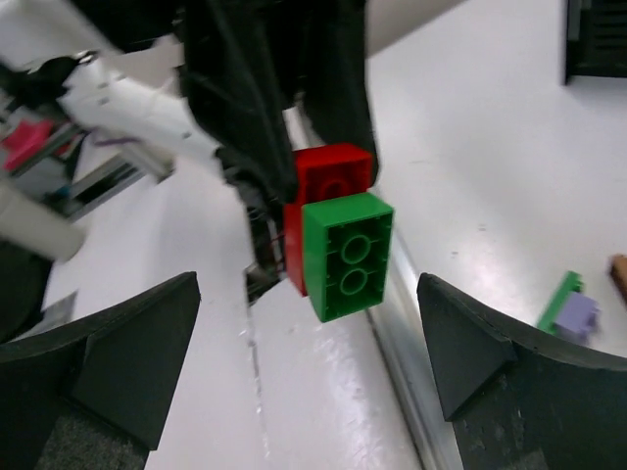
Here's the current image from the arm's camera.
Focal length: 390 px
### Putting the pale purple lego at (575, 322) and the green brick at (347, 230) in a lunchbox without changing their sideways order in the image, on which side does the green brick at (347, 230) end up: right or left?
left

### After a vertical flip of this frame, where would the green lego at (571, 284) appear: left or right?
right

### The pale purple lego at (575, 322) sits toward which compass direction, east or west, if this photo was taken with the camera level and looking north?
east

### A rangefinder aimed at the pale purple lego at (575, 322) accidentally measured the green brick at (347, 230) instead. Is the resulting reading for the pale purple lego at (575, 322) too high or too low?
too low

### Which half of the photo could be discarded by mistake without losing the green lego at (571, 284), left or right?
left

